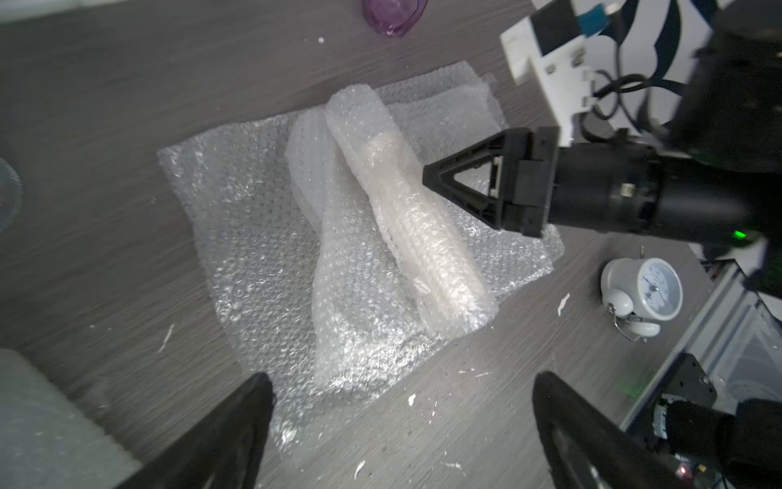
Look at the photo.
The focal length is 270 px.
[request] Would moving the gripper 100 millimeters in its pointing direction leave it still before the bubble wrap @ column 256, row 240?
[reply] Yes.
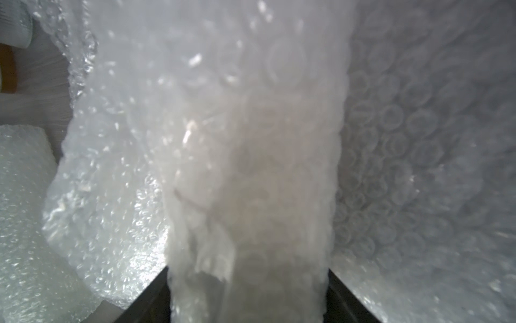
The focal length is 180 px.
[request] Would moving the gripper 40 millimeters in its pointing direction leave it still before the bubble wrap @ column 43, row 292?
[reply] Yes.
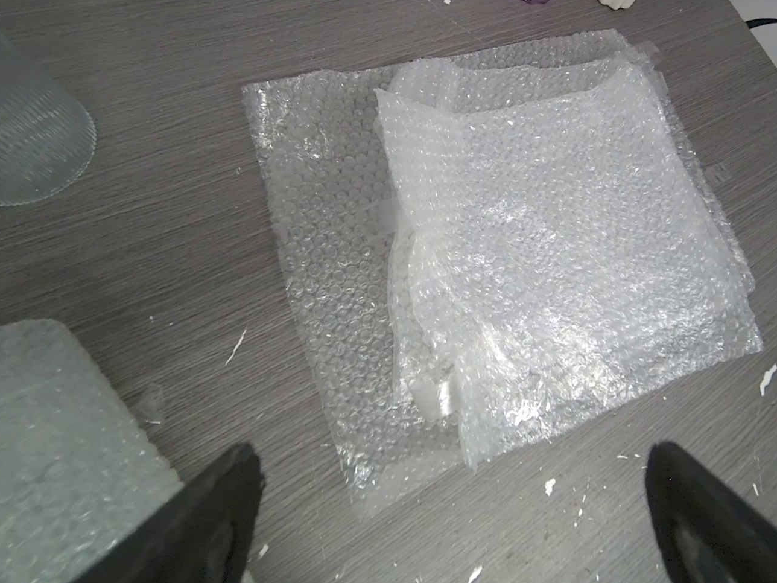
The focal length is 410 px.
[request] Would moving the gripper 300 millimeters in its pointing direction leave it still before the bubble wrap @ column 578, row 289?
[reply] No.
